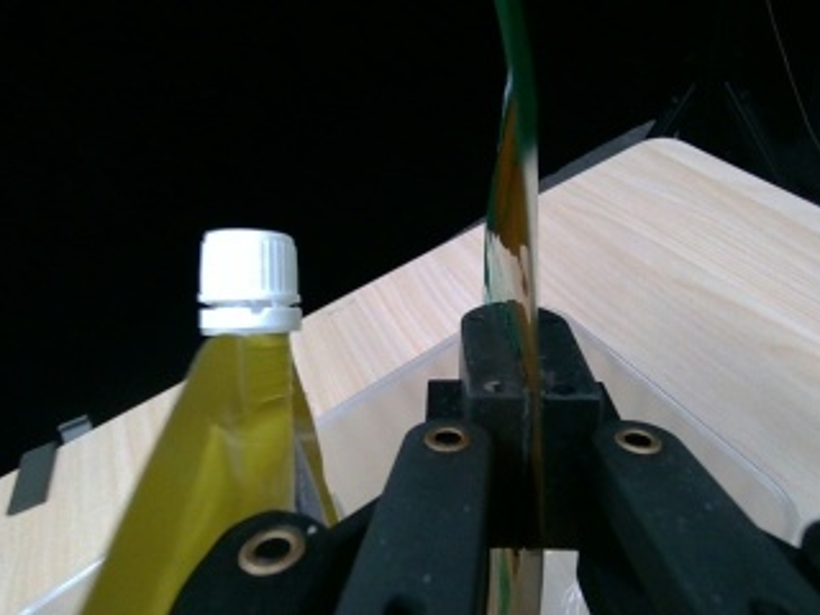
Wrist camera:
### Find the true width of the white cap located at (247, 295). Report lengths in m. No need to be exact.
0.02 m

